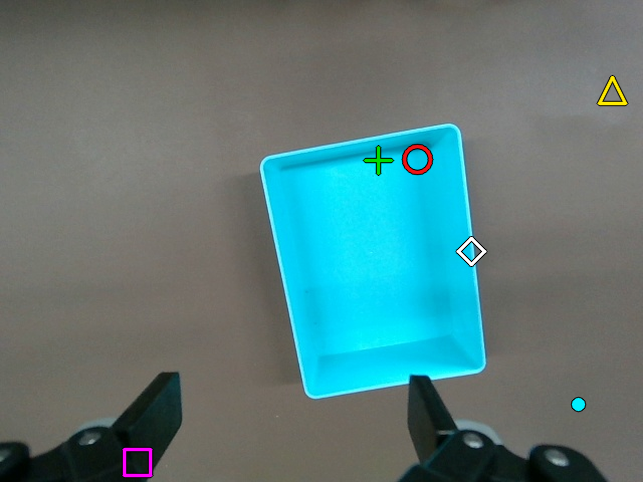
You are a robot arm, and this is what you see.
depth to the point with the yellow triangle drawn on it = 0.540 meters.
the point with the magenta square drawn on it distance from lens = 0.115 meters.
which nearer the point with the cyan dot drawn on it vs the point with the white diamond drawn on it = The point with the white diamond drawn on it.
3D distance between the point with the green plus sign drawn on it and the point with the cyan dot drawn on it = 0.502 meters.
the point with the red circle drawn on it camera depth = 0.557 meters.
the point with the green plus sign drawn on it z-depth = 0.558 meters.
